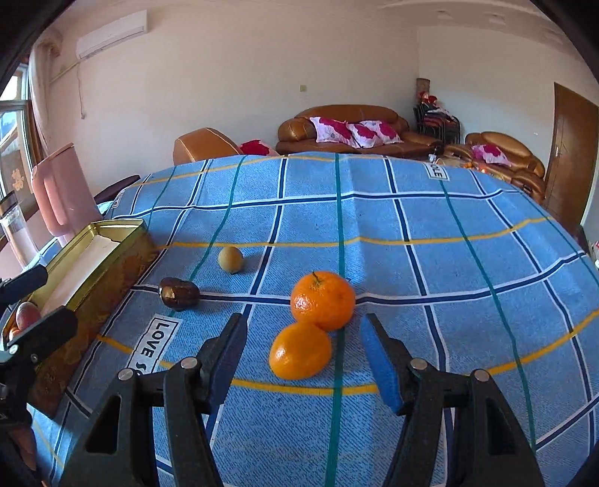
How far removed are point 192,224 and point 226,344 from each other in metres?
0.259

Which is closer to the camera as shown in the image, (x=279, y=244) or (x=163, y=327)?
(x=163, y=327)

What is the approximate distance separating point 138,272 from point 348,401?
271 millimetres

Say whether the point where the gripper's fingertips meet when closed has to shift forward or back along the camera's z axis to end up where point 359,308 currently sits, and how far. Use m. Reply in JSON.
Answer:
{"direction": "forward", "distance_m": 0.051}

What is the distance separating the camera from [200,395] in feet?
0.200

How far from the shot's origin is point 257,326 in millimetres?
177

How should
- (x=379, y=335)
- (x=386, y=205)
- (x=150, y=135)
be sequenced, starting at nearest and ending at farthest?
(x=379, y=335) < (x=386, y=205) < (x=150, y=135)

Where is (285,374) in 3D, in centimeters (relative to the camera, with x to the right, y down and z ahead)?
(-1.0, 7.2, 13.1)

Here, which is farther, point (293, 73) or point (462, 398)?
point (293, 73)

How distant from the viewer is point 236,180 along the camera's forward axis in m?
0.334

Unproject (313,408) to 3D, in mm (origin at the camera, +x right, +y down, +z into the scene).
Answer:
(7, 95, 122)

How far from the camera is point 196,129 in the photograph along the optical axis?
6.470 feet

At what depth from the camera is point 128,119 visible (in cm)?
150.2

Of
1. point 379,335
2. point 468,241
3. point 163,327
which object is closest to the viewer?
point 379,335

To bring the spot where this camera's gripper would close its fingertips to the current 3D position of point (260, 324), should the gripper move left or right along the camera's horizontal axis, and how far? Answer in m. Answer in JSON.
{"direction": "left", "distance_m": 0.035}

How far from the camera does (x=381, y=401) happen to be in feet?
0.388

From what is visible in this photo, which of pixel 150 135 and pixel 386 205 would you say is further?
pixel 150 135

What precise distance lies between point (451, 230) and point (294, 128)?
7.978ft

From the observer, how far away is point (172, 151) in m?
1.964

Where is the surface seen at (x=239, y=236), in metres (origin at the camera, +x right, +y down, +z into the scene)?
(-0.079, -0.026, 0.279)

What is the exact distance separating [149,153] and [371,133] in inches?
96.09

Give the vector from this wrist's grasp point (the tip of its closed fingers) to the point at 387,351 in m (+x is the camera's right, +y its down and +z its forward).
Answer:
(0.033, 0.001, -0.048)

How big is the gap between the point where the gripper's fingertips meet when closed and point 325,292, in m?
0.033

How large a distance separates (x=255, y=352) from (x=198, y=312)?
7.2 centimetres

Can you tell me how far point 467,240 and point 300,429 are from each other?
257 mm

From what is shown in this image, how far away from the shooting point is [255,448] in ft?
0.333

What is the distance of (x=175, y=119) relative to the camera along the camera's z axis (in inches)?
70.58
